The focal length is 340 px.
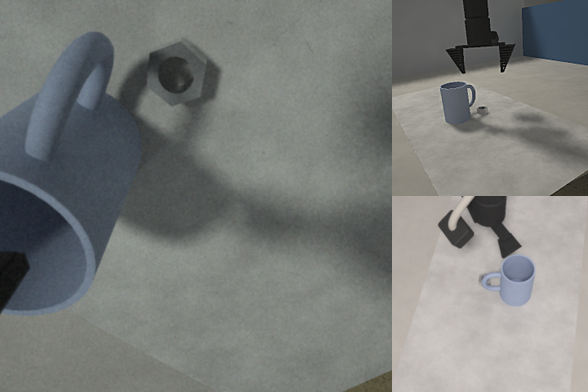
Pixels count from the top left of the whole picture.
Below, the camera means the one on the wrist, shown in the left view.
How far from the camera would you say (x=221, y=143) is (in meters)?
0.190

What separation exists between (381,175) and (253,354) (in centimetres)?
18.7

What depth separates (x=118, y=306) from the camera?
0.876 feet

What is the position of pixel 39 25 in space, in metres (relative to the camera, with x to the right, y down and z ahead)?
(-0.073, -0.079, 0.162)

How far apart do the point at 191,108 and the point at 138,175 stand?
2.05 inches

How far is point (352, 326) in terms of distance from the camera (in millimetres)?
269

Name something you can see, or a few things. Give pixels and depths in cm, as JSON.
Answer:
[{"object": "mug", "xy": [58, 179], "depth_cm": 11.1}, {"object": "nut", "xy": [171, 89], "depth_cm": 16.6}]

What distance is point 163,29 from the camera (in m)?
0.160

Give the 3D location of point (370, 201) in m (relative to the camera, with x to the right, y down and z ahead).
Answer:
(0.106, 0.003, 0.206)

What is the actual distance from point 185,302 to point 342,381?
0.572 ft

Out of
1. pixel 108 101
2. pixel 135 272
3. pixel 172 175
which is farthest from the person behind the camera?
pixel 135 272

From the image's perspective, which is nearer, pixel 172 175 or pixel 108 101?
pixel 108 101

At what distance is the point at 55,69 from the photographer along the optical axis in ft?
0.336

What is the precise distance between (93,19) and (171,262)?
0.154m

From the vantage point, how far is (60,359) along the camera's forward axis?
310mm

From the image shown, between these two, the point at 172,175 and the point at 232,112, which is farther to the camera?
the point at 172,175

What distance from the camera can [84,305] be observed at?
268 millimetres

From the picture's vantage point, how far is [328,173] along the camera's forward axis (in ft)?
0.645
